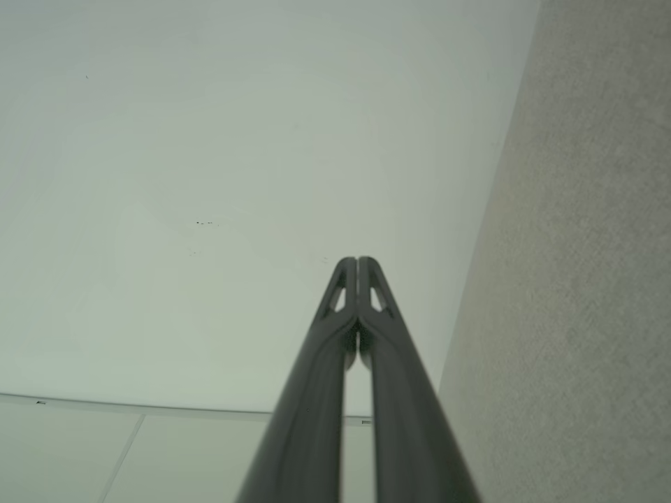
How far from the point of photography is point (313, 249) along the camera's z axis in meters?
0.731

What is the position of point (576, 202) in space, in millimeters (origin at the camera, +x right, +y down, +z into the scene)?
(145, -29, 195)

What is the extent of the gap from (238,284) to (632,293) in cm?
71.2

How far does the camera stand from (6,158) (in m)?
0.606

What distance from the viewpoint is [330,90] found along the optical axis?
1.803ft

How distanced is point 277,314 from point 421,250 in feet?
1.182

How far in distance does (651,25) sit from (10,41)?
2.492 ft

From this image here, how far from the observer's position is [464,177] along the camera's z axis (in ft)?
2.007

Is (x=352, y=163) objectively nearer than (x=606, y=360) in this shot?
No

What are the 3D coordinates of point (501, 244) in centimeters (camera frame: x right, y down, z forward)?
(15.5, -0.7, 30.9)

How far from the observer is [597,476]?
178mm

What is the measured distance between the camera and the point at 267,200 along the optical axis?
673 millimetres

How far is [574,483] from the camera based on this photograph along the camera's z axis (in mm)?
196

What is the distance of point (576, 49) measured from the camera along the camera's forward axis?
195mm

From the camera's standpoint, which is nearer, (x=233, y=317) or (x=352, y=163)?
(x=352, y=163)

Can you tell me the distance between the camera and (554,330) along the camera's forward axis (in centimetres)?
21.8

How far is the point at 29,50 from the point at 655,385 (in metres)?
0.801

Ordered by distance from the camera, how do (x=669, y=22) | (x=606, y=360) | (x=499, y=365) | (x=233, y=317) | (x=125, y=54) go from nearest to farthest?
(x=669, y=22) < (x=606, y=360) < (x=499, y=365) < (x=125, y=54) < (x=233, y=317)

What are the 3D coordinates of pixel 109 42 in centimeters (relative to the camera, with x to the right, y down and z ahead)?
(-33.5, -31.0, 50.8)

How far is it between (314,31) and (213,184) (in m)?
0.327

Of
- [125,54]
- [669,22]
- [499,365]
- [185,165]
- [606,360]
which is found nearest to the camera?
[669,22]

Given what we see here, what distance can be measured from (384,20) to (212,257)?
540 millimetres

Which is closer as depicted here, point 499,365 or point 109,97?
point 499,365
